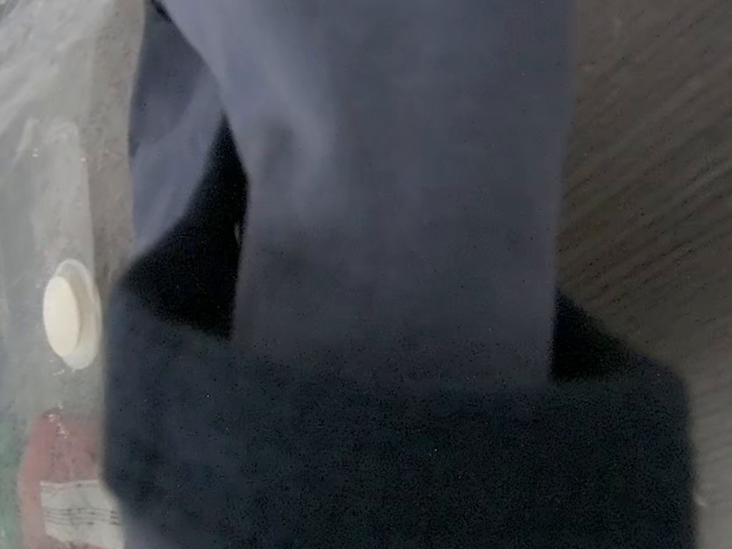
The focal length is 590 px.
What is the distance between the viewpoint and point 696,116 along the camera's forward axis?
0.14 meters

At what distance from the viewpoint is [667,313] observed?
149mm

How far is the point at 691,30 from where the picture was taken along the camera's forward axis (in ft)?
0.46

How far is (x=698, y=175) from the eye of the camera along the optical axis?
14.2 cm

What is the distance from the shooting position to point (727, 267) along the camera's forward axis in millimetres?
140

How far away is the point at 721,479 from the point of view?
14.5 cm

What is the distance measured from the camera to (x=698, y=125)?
0.464 feet

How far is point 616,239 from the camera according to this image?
156 millimetres

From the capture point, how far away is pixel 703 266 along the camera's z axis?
5.64 inches
